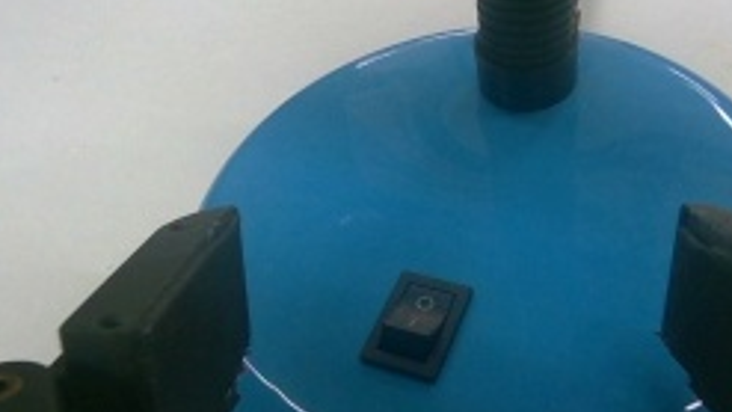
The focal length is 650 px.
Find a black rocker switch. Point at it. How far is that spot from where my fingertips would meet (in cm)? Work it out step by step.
Where the fingertips would meet: at (461, 292), depth ≈ 11.2 cm
Black rocker switch: at (413, 333), depth ≈ 11.9 cm
Forward = object depth - fingertip depth = 11.9 - 11.2 = 0.7 cm
Right of the fingertips ≈ -0.8 cm
Down from the fingertips ≈ 0.8 cm
Straight-line distance = √(forward² + right² + down²) = √(0.7² + (-0.8)² + 0.8²) = 1.3 cm
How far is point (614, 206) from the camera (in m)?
0.136
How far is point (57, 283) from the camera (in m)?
0.179
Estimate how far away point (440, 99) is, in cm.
16.3
